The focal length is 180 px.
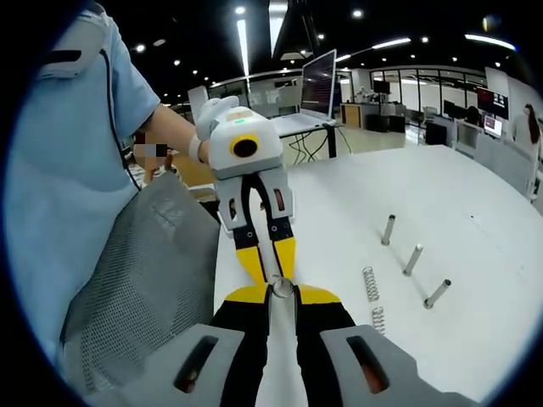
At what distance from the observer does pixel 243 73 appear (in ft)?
14.931

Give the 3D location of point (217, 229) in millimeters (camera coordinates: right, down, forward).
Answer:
(-140, 51, 393)

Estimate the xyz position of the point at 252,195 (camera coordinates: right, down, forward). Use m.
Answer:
(-0.073, -0.032, 0.492)

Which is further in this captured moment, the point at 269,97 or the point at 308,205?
the point at 269,97

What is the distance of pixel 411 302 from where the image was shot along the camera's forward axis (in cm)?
17.1

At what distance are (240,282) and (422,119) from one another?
18.781 ft

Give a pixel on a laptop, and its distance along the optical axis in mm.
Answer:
(318, 80), 513 mm

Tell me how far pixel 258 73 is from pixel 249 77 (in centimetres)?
31.3

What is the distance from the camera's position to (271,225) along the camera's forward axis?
0.171 meters

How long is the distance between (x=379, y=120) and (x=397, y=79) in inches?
85.73

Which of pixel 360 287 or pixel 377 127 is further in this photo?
pixel 377 127

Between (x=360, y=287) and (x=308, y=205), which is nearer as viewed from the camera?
(x=360, y=287)

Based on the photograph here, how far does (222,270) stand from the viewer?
28.8 cm

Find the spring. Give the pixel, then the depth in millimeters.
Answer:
(282, 287), 132 millimeters

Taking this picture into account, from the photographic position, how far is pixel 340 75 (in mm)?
4665

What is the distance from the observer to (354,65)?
4.288 meters

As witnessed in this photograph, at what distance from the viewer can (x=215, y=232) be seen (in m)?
0.378

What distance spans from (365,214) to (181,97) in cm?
657.9

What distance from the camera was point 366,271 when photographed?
0.770ft
